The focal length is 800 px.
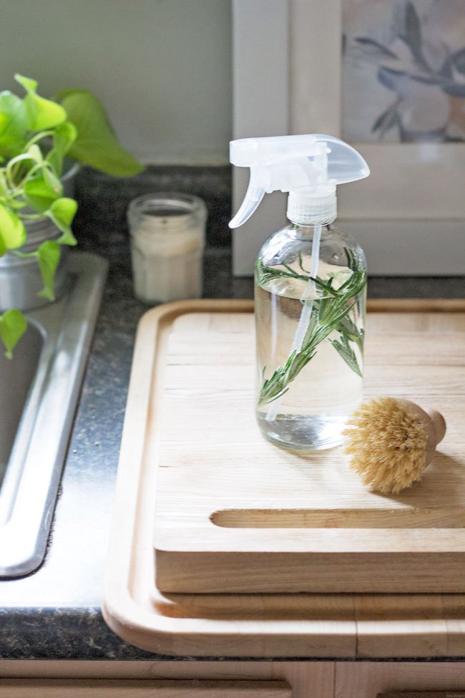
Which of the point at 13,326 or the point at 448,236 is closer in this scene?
the point at 13,326

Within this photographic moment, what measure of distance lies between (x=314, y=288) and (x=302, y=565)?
0.21 meters

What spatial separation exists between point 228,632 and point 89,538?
15 centimetres

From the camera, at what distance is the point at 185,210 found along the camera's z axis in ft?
3.28

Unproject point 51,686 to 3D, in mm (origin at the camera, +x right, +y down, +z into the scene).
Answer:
(-127, 237, 562)

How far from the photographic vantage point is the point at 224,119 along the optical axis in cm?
106

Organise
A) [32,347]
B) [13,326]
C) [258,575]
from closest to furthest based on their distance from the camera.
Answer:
1. [258,575]
2. [13,326]
3. [32,347]

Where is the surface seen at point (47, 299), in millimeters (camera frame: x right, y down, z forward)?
(-218, -58, 941)

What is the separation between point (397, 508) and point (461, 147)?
0.54 metres

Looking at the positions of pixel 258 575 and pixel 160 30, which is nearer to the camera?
pixel 258 575

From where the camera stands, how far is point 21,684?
56 centimetres

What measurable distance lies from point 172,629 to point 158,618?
2cm

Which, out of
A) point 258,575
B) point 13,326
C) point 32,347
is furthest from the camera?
point 32,347

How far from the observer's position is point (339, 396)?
0.66m

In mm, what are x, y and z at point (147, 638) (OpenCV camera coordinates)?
(-57, 193, 531)

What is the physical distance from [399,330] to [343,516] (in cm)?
32

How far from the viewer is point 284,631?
528mm

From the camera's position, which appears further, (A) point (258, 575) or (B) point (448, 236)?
(B) point (448, 236)

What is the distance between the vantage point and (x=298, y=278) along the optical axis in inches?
24.6

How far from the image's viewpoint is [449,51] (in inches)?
36.7

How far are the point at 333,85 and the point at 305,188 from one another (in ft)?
1.36

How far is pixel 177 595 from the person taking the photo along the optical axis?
1.83 feet

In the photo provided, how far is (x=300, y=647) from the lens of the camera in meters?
0.53
